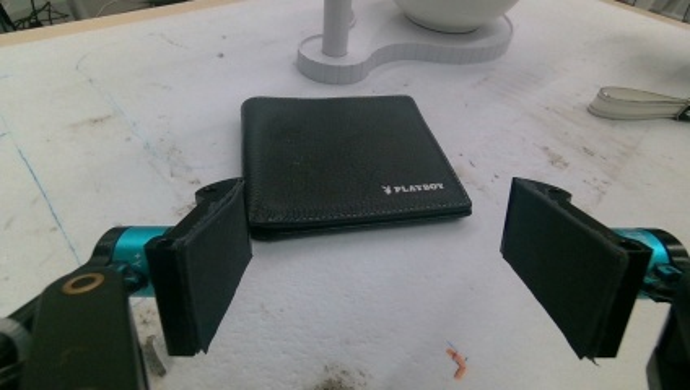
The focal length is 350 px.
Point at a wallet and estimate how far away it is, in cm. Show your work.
Position in the image: (345, 166)
Edge pixels: (243, 170), (440, 149)
Size in the image = √((440 − 243)² + (170 − 149)²) = 198 px
Real size ≈ 11.2 cm
Distance = focal length × real size ÷ size in the image = 350 × 11.2 ÷ 198 = 19.8 cm
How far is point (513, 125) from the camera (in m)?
0.256
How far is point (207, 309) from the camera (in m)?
0.076
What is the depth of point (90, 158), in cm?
19.2
